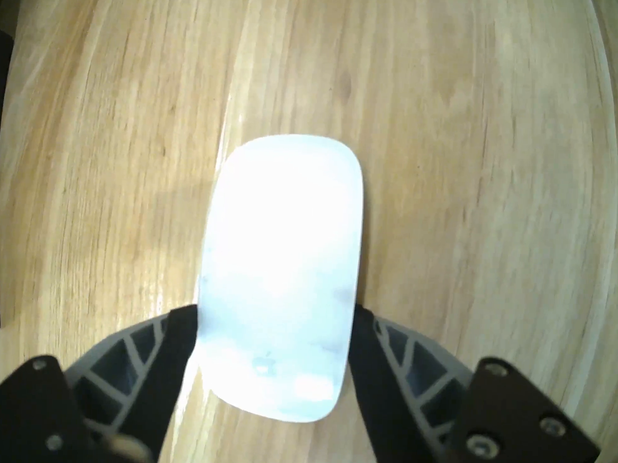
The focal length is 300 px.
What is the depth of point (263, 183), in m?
0.105
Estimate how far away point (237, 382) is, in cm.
10.5
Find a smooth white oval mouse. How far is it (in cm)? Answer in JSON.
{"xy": [281, 252], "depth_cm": 9.9}
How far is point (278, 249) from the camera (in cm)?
9.9
